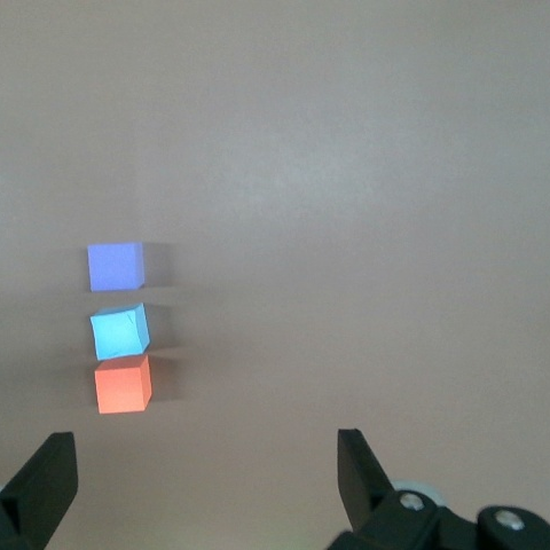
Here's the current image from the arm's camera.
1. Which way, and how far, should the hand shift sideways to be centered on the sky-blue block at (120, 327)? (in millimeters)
138 mm to the left.
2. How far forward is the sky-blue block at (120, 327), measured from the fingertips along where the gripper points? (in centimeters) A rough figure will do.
42 cm.
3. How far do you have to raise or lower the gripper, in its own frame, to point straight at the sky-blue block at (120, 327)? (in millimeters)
55 mm down.
